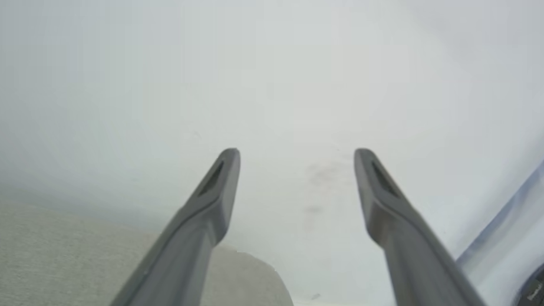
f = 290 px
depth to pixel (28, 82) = 17.3 in
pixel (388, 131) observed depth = 20.4 in
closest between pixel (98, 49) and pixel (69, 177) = Pixel (98, 49)
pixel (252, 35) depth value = 17.3 in
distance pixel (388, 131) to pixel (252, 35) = 11.4 in
